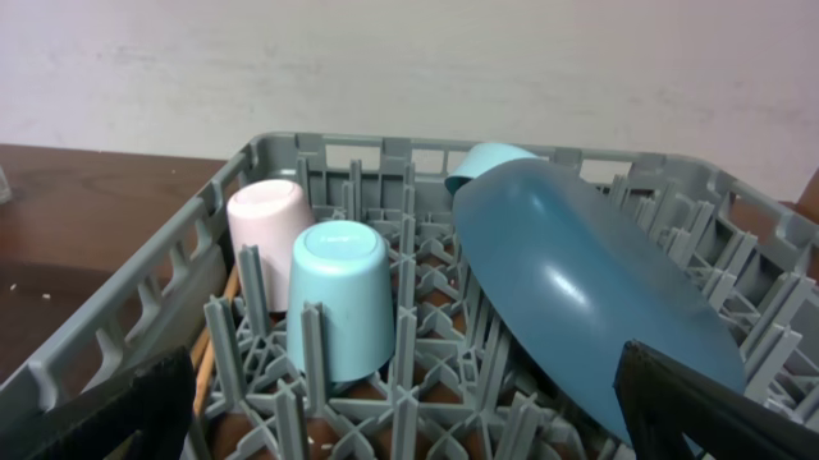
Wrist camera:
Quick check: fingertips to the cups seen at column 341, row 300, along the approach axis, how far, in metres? 0.126 metres.
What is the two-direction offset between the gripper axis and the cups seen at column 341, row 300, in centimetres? Left 3.8 centimetres / down 6.5 centimetres.
